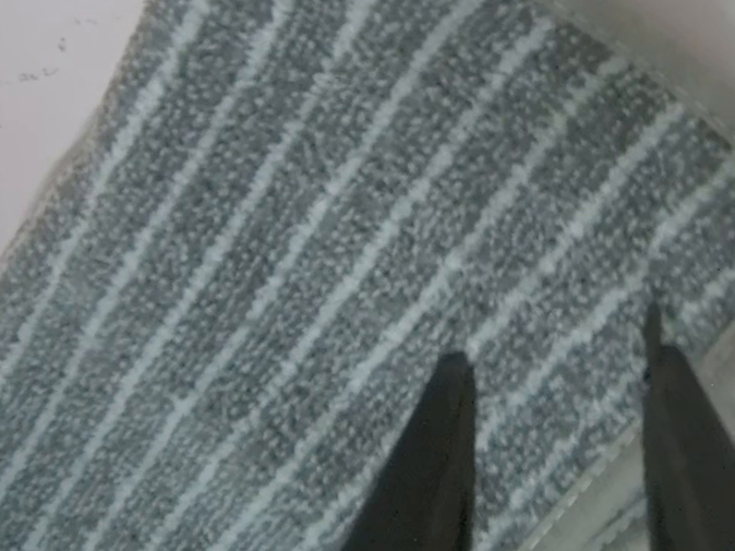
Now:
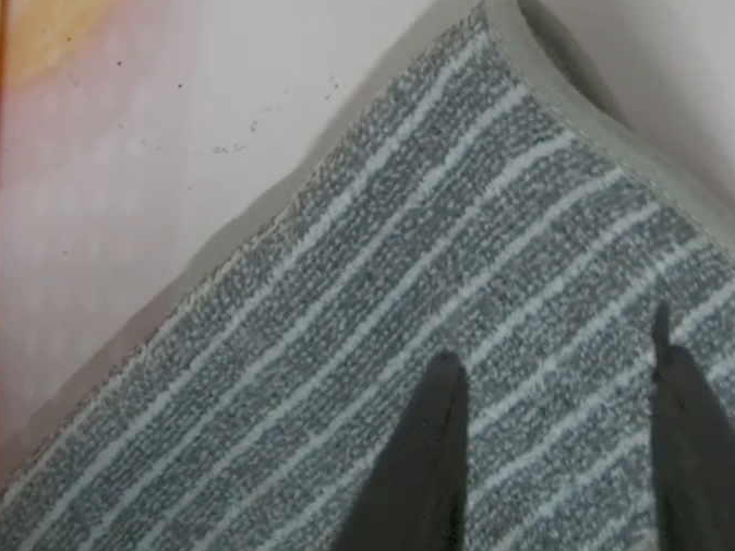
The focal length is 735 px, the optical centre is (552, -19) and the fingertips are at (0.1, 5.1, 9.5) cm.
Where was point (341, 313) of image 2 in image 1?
[180, 239]
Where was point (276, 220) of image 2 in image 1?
[87, 139]
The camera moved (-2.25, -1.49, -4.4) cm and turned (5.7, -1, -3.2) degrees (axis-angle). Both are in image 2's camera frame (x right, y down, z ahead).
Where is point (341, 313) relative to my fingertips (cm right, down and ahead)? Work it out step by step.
In image 1: (180, 239)
Lens distortion: small
Corrected for the turn = (180, 239) rotated by (-5.7, 1, 3.2) degrees = (165, 300)
Shift in x = 165 − 341 = -176 px
Pixels from centre = 165 − 552 = -387 px
Depth = (focal length × move right − pixels from centre × move ahead) / shift = (735 × (-2.25) − (-387) × (-4.4)) / (-176) = (-1653.75 − 1702.8) / (-176) = -3356.55 / (-176) = 19.1 cm
Right of the camera ≈ -5.5 cm
Down from the camera ≈ 8.0 cm
From the fingertips = (right, down, depth) − fingertips = (-5.5, 8.0, 19.1) − (0.1, 5.1, 9.5) = (-5.6, 2.9, 9.6) cm
Between the fingers? no
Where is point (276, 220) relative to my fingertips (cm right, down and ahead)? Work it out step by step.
In image 1: (87, 139)
Lens distortion: small
Corrected for the turn = (87, 139) rotated by (-5.7, 1, 3.2) degrees = (83, 189)
Shift in x = 83 − 276 = -193 px
Pixels from centre = 83 − 552 = -469 px
Depth = (focal length × move right − pixels from centre × move ahead) / shift = (735 × (-2.25) − (-469) × (-4.4)) / (-193) = (-1653.75 − 2063.6) / (-193) = -3717.35 / (-193) = 19.3 cm
Right of the camera ≈ -7.2 cm
Down from the camera ≈ 5.8 cm
From the fingertips = (right, down, depth) − fingertips = (-7.2, 5.8, 19.3) − (0.1, 5.1, 9.5) = (-7.3, 0.7, 9.8) cm
Between the fingers? no
